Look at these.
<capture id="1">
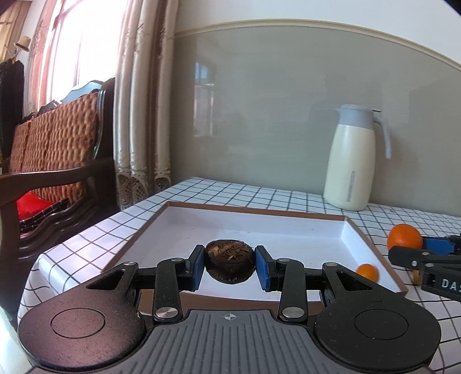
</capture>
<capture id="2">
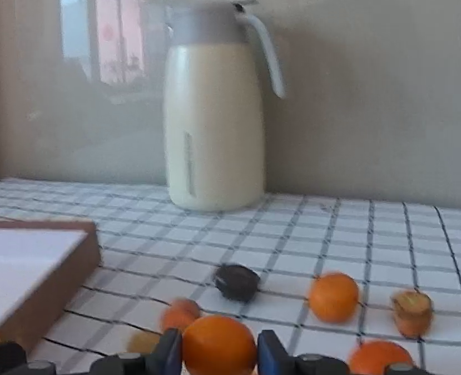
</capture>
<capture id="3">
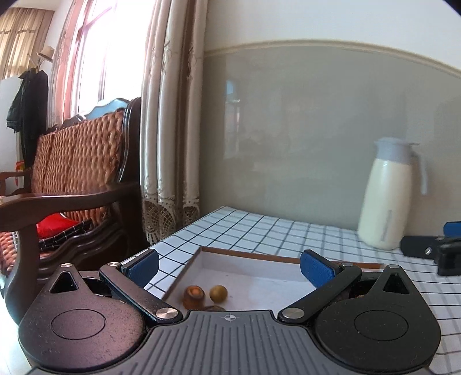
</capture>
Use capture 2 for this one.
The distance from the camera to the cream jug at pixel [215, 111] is 50 cm.
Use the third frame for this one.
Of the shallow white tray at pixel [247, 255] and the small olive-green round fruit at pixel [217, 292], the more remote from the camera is the shallow white tray.
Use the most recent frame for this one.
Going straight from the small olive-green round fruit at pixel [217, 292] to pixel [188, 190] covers 46 cm.
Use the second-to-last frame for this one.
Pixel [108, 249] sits 44 cm from the camera.
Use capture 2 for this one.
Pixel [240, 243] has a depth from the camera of 44 cm.
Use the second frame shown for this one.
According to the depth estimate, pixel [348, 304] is 29 cm from the camera.
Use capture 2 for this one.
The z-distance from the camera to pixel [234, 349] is 13 cm.
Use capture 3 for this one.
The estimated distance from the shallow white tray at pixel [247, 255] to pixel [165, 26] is 75 cm.
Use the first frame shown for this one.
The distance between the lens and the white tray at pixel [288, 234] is 37 cm.
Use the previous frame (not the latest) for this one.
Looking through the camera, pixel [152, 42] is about 63 cm away.
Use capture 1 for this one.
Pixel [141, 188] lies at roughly 67 cm from the camera.
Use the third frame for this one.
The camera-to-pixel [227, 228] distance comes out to 54 cm.
